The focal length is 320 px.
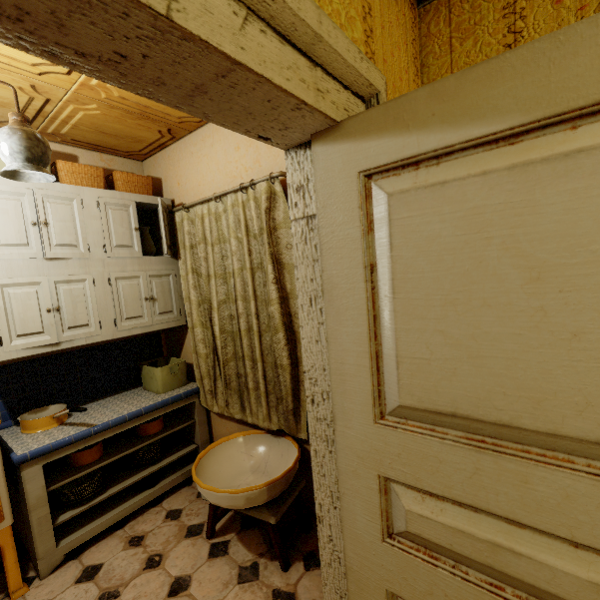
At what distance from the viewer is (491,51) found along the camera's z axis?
1.33 meters

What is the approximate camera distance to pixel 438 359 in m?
0.77

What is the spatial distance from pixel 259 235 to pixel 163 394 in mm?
1615

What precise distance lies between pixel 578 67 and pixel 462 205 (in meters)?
0.28

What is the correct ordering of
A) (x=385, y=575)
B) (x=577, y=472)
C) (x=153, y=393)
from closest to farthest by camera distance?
(x=577, y=472), (x=385, y=575), (x=153, y=393)

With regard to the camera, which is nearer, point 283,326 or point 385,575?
point 385,575

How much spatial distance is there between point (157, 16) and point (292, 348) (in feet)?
5.72

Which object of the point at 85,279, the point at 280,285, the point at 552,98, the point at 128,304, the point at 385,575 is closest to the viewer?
the point at 552,98

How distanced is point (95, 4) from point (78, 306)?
2.25 meters

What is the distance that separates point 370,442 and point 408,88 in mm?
1424

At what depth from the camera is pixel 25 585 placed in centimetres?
190

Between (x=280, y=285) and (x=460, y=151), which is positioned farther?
(x=280, y=285)

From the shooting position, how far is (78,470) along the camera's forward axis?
218 centimetres

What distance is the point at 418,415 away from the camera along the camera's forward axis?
831mm

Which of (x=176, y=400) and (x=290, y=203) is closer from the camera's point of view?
(x=290, y=203)

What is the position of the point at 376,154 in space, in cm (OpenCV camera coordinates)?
(19, -37, 81)

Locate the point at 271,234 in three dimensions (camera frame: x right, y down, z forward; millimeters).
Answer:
(-180, -409, 1990)

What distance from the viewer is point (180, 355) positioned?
3.12 m

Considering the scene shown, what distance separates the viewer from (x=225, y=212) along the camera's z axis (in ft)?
7.79

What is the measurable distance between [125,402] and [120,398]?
14cm

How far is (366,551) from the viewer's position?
0.97 metres

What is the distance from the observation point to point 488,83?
0.65 metres

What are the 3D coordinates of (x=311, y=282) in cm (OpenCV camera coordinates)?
(4, -6, 102)
